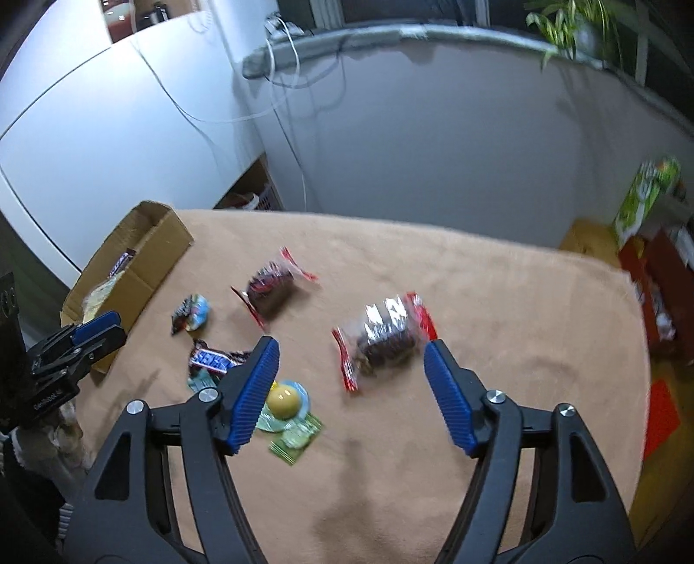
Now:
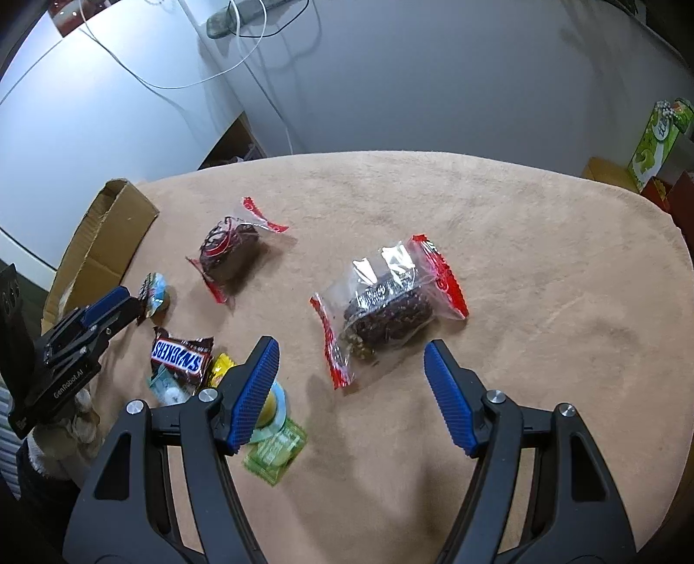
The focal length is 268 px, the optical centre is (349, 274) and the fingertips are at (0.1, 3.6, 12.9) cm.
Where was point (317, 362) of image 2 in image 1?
[334, 374]
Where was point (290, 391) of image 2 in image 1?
[311, 393]
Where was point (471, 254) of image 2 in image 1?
[446, 307]
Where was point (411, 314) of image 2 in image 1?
[402, 344]
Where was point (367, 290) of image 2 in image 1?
[374, 326]
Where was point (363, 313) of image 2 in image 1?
[371, 342]
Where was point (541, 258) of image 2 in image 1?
[499, 312]
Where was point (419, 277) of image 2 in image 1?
[408, 321]
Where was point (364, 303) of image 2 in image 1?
[372, 335]
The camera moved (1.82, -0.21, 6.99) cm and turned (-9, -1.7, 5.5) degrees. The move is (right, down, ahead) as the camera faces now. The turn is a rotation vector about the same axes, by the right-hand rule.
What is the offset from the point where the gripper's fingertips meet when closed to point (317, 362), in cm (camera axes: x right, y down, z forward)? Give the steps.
Match in image 1: (334, 374)
Lens distortion: small
With the camera's turn undone = (334, 374) rotated by (9, 1.7, -5.5) degrees = (350, 329)
Disparity in x = 350 − 317 = 33 px
Pixels from centre = 350 − 349 = 1 px
Depth = (focal length × move right − pixels from centre × move ahead) / disparity = (268 × 1.82 − 1 × 6.99) / 33 = (487.76 − 6.99) / 33 = 480.77 / 33 = 14.6 cm
Right of the camera ≈ -1.8 cm
Down from the camera ≈ 5.0 cm
Offset = (right, down, depth) − fingertips = (-1.8, 5.0, 14.6) − (0.1, 3.6, 12.9) = (-1.9, 1.4, 1.7) cm
Would the fingertips close on that exact spot? maybe
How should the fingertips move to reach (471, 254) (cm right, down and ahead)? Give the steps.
Match in image 1: (446, 307)
Lens distortion: too large to triangulate
Depth by eye ≈ 15.2 cm
Right of the camera ≈ 7.5 cm
Down from the camera ≈ -1.3 cm
Offset = (right, down, depth) − fingertips = (7.5, -1.3, 15.2) − (0.1, 3.6, 12.9) = (7.4, -4.9, 2.3) cm
Would the fingertips close on that exact spot? no
